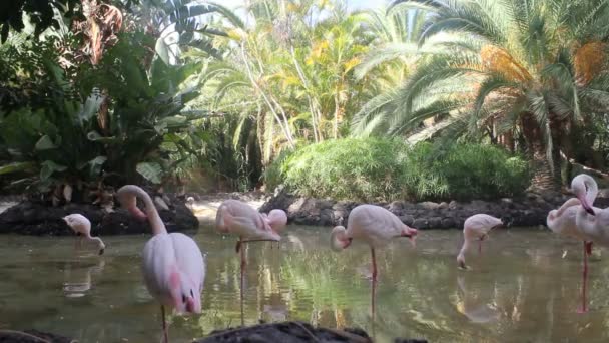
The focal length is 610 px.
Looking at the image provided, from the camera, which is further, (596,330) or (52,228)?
(52,228)

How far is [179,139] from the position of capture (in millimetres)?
12133

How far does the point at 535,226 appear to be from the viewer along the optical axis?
12.4 meters

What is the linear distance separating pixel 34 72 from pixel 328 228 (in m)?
8.65

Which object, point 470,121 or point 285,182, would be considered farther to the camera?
point 285,182

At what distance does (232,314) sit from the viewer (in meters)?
4.75

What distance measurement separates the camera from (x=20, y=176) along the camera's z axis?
12297 mm

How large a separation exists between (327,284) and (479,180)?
7.87m

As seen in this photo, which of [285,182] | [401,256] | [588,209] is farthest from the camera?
[285,182]

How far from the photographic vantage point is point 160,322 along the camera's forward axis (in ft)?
14.9

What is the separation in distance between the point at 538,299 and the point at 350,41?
13799 mm

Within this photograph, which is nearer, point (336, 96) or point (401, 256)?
point (401, 256)

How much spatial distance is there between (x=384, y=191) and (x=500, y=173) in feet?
8.25

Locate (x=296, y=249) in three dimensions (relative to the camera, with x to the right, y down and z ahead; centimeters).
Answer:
(-11, 116, 907)

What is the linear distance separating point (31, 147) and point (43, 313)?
7373 millimetres

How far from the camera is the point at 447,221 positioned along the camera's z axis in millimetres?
12055

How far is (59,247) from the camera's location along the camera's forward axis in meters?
9.03

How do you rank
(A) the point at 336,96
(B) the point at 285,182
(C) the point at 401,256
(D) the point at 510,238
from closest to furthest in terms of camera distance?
(C) the point at 401,256 < (D) the point at 510,238 < (B) the point at 285,182 < (A) the point at 336,96

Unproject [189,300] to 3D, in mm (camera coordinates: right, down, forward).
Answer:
(-603, 676, 3188)

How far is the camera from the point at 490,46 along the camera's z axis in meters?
13.9

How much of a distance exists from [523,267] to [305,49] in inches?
544

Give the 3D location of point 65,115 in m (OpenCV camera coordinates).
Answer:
(-1.66, -0.39, 4.22)

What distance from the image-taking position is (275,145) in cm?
2130
